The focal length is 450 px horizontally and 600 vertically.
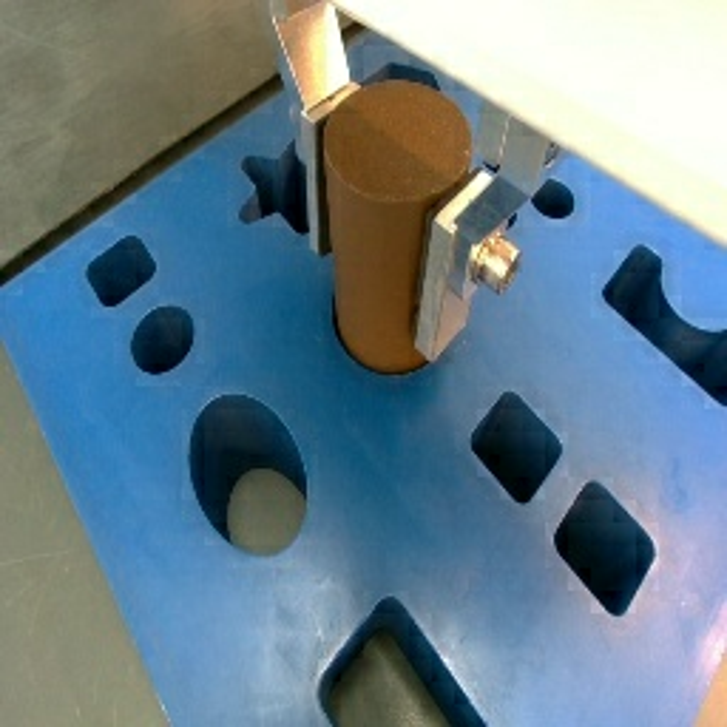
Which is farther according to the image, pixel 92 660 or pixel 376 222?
pixel 92 660

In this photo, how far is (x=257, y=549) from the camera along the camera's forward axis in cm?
17.7

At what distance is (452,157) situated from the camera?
0.120 meters

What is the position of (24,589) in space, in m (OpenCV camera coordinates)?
(-0.128, 0.065, 0.171)

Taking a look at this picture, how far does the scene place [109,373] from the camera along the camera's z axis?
6.02 inches

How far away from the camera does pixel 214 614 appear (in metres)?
0.122

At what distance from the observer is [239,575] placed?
4.97 inches

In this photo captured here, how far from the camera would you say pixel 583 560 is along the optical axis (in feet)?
0.522

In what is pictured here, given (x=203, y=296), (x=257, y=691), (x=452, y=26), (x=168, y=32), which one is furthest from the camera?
(x=168, y=32)

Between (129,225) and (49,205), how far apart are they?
8.4 cm

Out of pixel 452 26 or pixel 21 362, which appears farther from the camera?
pixel 21 362

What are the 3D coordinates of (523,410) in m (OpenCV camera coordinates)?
(0.057, 0.011, 0.150)

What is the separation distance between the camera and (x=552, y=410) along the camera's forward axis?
0.147m

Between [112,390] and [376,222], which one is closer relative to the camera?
[376,222]

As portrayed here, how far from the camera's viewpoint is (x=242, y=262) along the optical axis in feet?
0.567

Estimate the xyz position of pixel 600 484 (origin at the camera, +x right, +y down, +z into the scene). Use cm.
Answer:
(7.6, 2.7, 13.7)

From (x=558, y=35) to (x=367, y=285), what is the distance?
0.247ft

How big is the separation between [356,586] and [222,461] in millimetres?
72

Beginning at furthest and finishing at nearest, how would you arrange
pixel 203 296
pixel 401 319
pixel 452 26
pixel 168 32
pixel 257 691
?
pixel 168 32
pixel 203 296
pixel 401 319
pixel 257 691
pixel 452 26

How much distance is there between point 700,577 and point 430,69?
0.196m

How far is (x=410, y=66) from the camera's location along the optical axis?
0.743 feet

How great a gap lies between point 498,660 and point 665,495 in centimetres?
6.7
